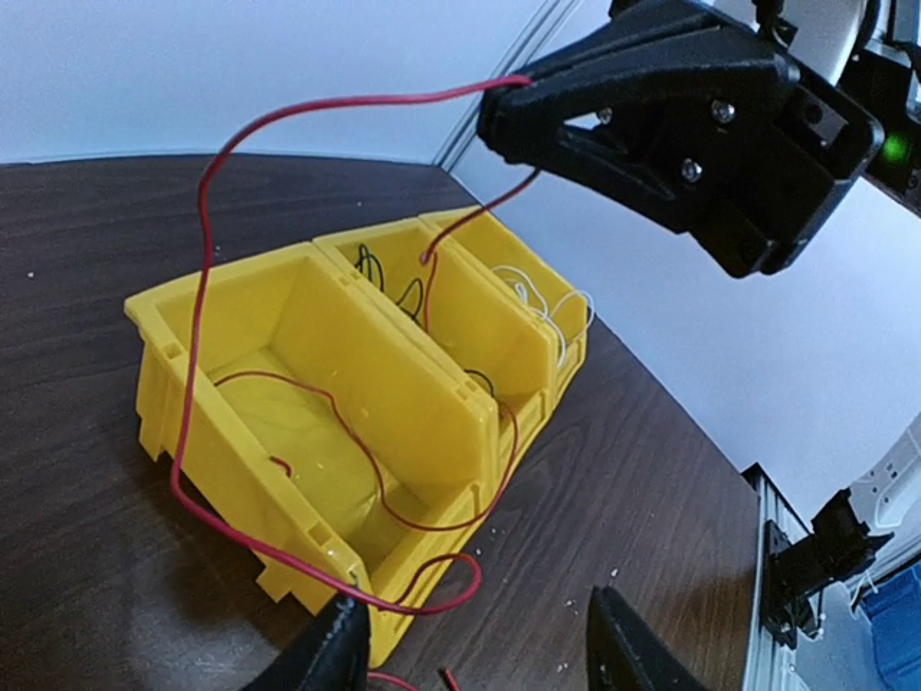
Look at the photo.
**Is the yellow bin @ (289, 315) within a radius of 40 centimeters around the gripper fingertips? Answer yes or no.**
yes

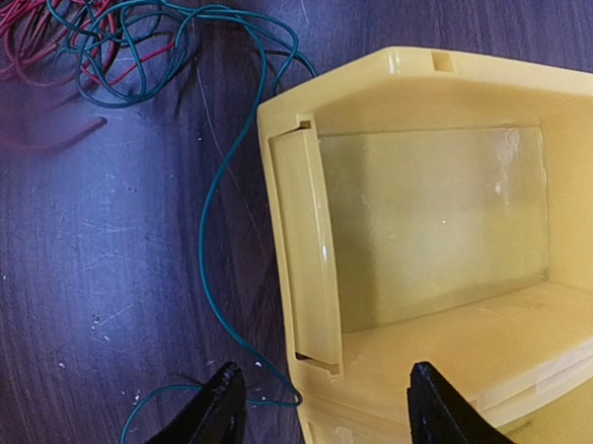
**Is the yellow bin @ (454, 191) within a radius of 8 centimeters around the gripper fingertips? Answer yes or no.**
no

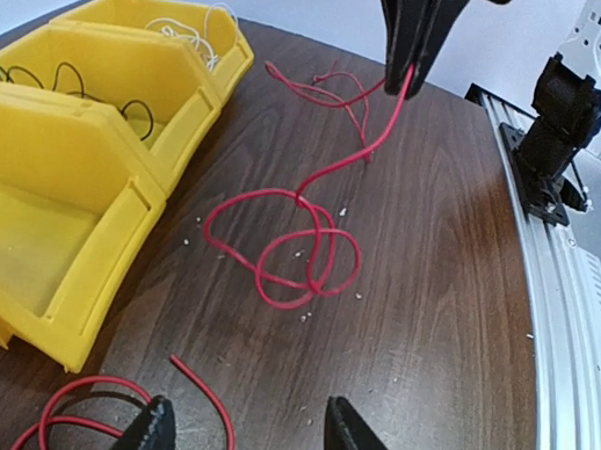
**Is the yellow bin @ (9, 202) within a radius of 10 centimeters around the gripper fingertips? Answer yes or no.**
no

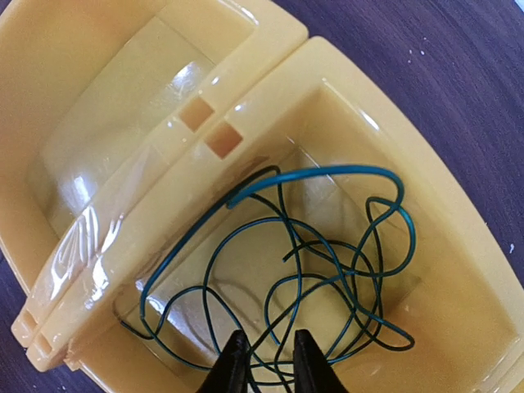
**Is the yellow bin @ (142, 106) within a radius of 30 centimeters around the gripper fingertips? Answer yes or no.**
yes

